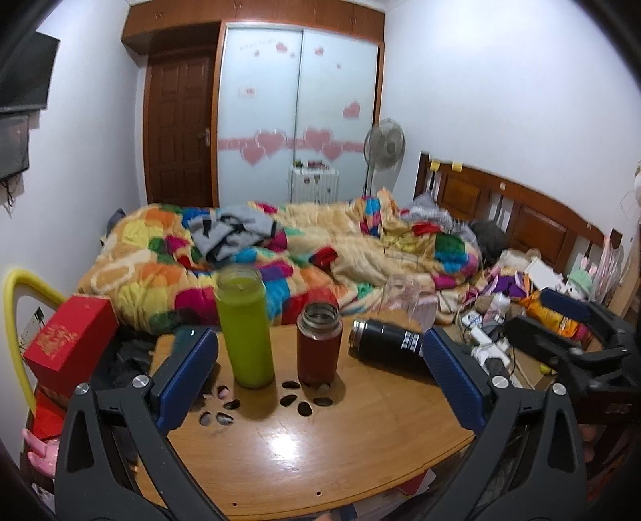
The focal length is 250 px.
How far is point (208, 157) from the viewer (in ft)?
7.738

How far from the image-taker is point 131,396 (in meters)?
0.056

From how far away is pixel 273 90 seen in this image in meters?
1.786

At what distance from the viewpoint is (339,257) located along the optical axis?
78.4cm

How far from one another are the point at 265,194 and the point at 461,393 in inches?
91.18

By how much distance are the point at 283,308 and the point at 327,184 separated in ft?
4.774

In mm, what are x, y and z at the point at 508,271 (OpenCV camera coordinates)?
(845, 57, 873)

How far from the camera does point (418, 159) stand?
174.9 cm

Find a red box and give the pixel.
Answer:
[71, 341]

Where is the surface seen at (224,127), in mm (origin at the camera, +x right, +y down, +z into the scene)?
(-847, -1152, 1820)

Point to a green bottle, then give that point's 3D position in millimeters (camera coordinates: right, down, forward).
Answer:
(245, 328), at (-89, 82, 272)

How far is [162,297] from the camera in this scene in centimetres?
52.0

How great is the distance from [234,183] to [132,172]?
1286 millimetres

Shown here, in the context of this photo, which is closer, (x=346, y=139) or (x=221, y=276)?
(x=221, y=276)

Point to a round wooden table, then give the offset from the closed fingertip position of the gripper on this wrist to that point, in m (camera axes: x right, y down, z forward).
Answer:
(321, 449), offset (0.001, 0.205, 0.113)

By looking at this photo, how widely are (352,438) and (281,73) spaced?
2.421 meters

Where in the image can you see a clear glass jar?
[404, 294]

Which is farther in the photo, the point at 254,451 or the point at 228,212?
the point at 228,212

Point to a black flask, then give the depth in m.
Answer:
[386,341], 0.364 m

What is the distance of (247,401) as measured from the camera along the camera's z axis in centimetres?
30.1

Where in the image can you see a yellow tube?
(9,320)

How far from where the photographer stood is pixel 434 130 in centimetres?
150.4

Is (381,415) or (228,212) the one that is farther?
(228,212)
